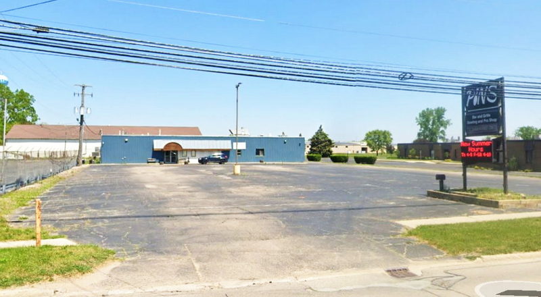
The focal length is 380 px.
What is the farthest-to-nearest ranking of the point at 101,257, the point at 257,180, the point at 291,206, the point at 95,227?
the point at 257,180, the point at 291,206, the point at 95,227, the point at 101,257

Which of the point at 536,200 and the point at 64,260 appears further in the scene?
the point at 536,200

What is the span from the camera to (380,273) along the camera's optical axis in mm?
7652

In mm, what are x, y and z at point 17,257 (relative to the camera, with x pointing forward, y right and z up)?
(7734, -5150, -2227)

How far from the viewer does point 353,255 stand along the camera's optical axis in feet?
28.9

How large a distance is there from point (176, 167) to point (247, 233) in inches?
1561

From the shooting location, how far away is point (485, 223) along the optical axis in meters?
11.9

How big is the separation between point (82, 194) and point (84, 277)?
14248 millimetres

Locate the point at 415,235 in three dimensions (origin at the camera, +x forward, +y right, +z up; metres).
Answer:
(10.61, 4.06, -2.45)

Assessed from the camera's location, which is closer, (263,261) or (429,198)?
(263,261)

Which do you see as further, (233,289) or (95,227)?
(95,227)

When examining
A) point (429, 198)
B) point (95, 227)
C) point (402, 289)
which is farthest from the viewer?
point (429, 198)

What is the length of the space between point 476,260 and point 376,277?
271 cm

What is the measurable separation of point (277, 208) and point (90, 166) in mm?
46239

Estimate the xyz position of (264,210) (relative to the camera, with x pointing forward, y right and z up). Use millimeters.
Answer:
(14570, -247, -2403)

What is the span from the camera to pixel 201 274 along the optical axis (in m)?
7.39

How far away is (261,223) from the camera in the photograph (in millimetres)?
12117

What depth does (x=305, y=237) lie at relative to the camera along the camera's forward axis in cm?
1038

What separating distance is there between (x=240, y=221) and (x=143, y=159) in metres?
53.7

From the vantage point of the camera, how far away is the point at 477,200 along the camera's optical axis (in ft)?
53.8

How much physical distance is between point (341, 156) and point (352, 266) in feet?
198

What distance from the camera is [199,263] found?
26.5 ft

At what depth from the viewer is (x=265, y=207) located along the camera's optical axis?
15414mm
